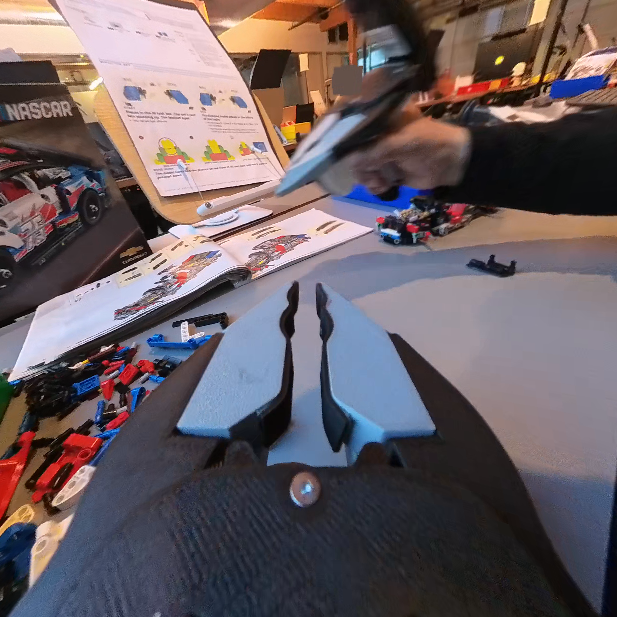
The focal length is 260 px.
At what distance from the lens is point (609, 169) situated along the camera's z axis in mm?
249

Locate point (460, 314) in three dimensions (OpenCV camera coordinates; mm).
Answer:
(156, 6, 266)

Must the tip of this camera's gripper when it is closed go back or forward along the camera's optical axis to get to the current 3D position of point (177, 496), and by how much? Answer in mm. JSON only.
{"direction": "back", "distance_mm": 104}

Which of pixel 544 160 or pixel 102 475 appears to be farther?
pixel 544 160

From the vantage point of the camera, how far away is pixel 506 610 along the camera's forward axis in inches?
1.46

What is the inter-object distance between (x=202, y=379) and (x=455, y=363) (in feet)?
0.693

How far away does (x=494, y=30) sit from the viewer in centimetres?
483.5

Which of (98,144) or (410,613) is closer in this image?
(410,613)

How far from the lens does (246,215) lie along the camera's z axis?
65.5 centimetres

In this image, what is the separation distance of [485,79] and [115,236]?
23.288ft

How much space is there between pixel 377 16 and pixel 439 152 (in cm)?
12.2

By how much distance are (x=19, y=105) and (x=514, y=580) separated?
592 mm

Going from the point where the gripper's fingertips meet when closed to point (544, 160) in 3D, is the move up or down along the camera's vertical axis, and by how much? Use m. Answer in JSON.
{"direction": "up", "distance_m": 0.134}

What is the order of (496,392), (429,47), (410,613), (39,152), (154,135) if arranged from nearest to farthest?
1. (410,613)
2. (496,392)
3. (429,47)
4. (39,152)
5. (154,135)

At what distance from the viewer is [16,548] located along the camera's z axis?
0.476ft

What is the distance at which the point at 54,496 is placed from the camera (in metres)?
0.170

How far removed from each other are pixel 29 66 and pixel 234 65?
3.343 feet

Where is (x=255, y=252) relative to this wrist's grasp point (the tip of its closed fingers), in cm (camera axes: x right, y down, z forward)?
(-9.1, -8.2, 29.7)

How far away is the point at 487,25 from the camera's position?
4896mm

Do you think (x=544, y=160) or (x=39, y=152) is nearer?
(x=544, y=160)

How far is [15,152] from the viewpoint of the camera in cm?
34.7

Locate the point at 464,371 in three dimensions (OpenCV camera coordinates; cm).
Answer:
(12.8, 5.1, 21.2)

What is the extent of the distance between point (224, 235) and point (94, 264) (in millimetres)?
234

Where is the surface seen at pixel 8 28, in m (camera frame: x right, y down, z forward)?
(-4.515, -4.220, 3.896)

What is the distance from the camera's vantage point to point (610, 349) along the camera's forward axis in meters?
0.210

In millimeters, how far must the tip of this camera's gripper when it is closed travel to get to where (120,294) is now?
349

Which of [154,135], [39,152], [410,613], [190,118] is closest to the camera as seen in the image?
[410,613]
